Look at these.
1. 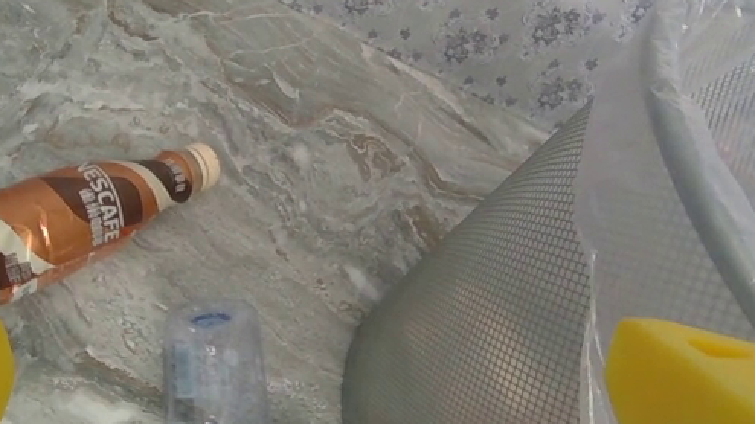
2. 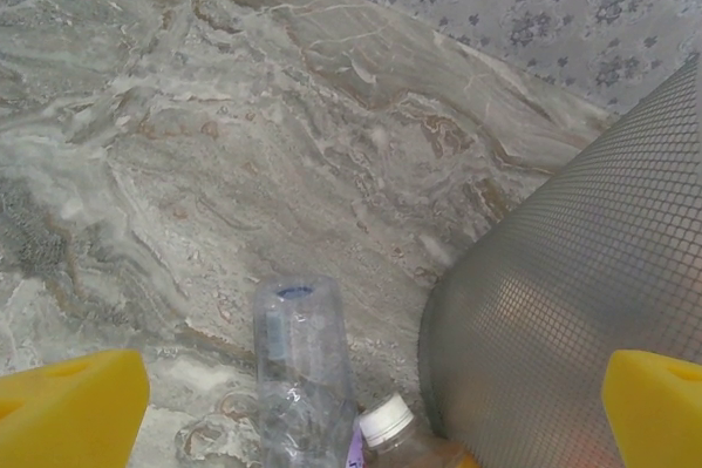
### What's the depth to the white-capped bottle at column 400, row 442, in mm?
256 mm

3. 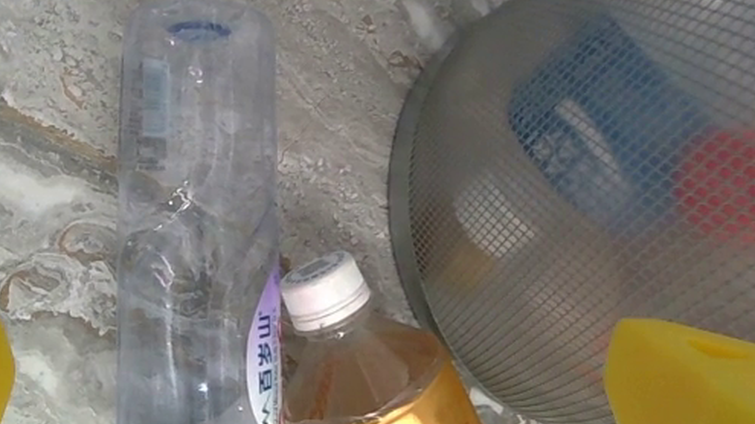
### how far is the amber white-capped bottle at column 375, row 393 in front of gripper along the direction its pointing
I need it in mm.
73 mm

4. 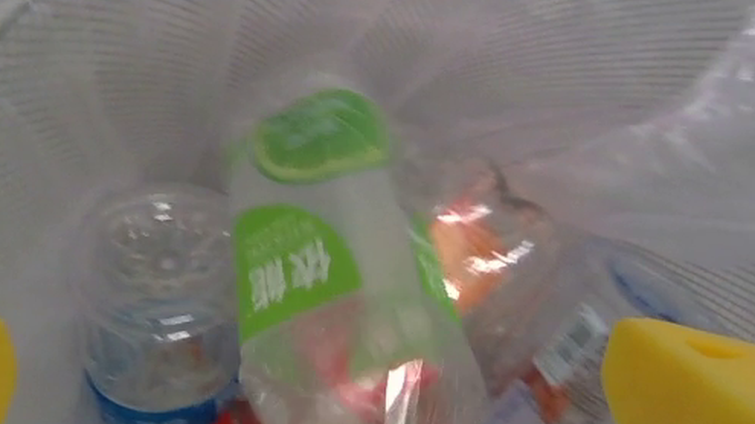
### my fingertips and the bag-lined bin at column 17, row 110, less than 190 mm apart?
Yes

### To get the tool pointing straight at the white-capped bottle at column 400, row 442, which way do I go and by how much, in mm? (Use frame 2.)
Right by 16 mm, down by 159 mm

